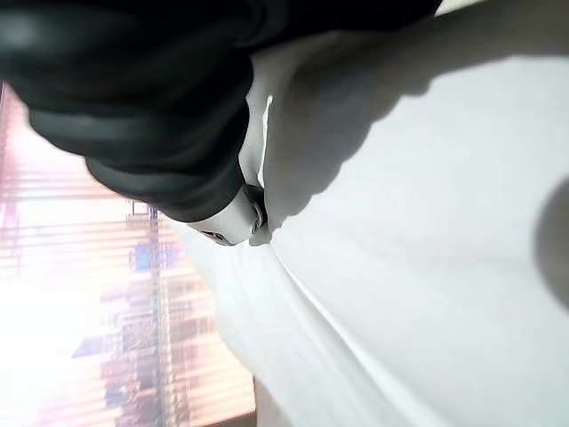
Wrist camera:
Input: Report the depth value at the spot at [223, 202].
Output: Roughly 9.0 cm
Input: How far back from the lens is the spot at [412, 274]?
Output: Roughly 8.4 cm
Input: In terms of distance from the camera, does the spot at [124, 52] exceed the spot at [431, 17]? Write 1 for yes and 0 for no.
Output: 0
